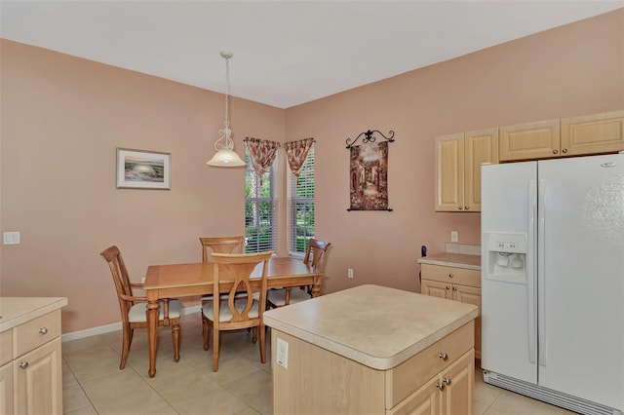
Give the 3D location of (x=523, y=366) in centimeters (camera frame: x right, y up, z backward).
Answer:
(151, -114, -252)

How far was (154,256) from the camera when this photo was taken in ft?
13.7

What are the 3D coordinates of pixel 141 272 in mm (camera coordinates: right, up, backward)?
(-1965, -749, -4070)

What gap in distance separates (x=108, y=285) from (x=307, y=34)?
3.31 metres

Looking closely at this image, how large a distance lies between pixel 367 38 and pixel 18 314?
10.4 ft

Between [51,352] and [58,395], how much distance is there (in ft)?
0.85

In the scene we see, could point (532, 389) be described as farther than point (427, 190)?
No

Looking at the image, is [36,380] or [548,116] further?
[548,116]

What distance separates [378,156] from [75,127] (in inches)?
131

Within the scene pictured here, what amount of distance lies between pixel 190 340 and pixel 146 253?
1186mm

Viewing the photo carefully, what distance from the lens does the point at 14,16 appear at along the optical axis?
2.84 metres

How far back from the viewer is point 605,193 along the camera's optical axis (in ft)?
7.29

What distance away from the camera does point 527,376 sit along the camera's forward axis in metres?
2.50

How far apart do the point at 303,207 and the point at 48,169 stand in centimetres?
315

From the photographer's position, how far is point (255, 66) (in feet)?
12.6

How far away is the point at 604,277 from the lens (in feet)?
7.27

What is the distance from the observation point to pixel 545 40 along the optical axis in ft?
10.1

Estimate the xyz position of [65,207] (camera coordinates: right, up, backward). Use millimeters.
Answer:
(-2488, 5, -3561)

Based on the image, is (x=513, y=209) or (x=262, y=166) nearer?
(x=513, y=209)

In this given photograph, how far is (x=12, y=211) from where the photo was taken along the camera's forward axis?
3.26m

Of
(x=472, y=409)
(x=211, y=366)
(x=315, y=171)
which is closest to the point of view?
(x=472, y=409)

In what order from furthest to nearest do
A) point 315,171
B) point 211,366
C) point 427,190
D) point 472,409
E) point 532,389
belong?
point 315,171
point 427,190
point 211,366
point 532,389
point 472,409

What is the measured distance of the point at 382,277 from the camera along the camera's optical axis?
4262mm
